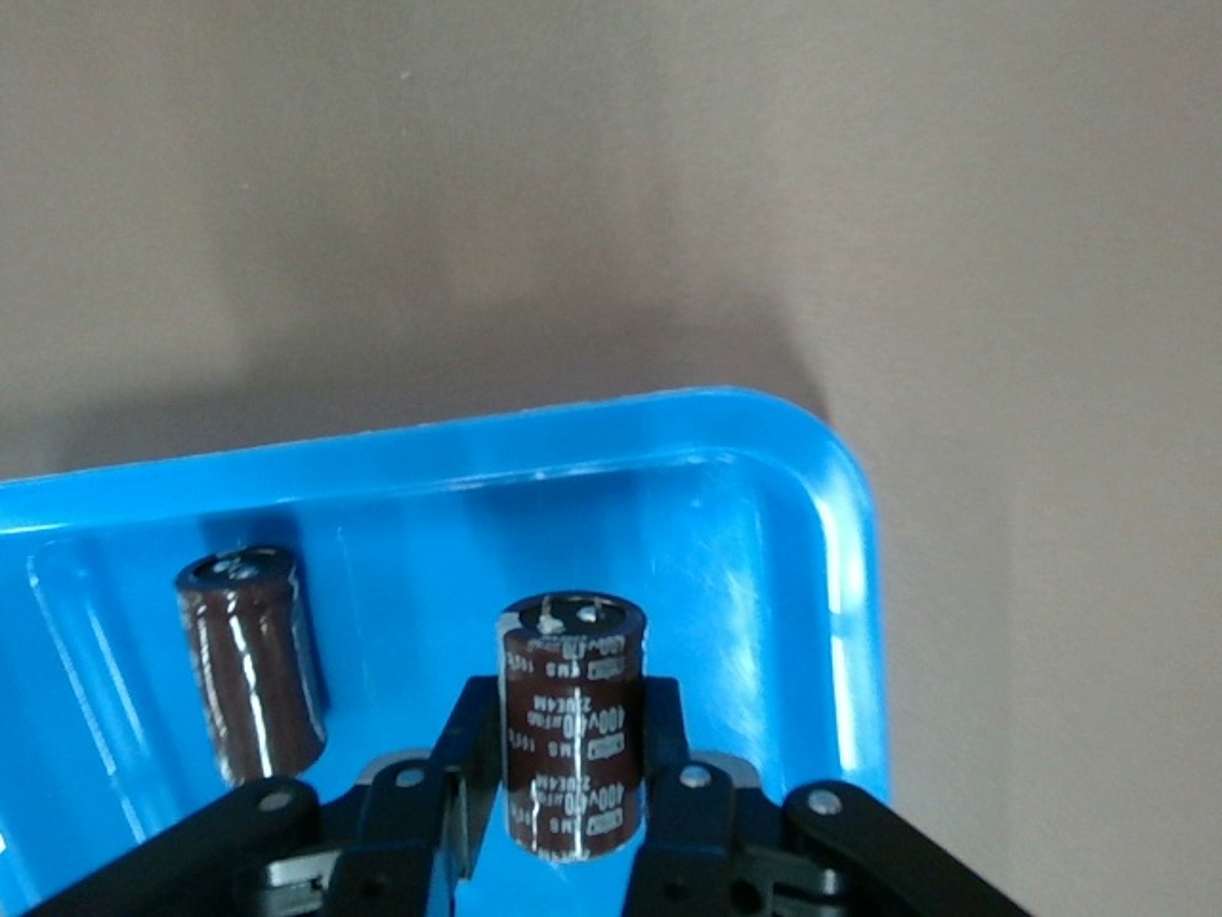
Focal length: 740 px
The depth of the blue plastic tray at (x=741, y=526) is 20.0 cm.
